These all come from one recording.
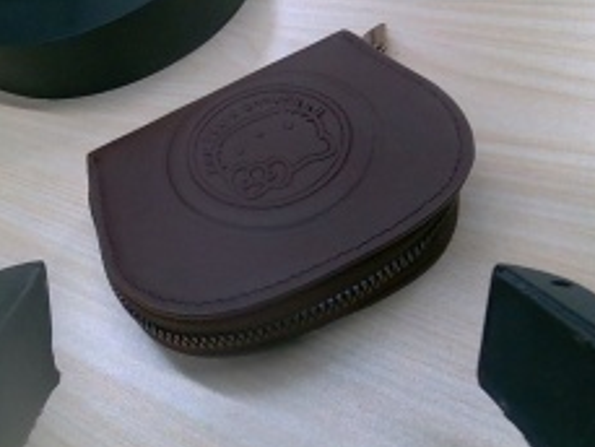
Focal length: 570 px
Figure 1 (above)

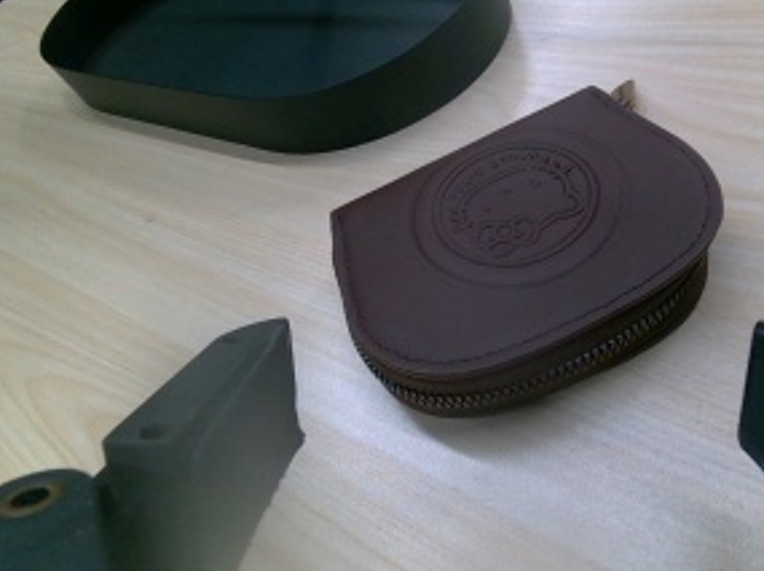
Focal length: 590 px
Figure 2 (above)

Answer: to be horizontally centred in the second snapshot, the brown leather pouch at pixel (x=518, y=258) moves left.
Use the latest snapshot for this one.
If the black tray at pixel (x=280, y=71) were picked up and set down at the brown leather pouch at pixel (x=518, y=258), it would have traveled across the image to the right.
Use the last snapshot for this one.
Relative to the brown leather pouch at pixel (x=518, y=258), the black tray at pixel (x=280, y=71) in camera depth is farther.
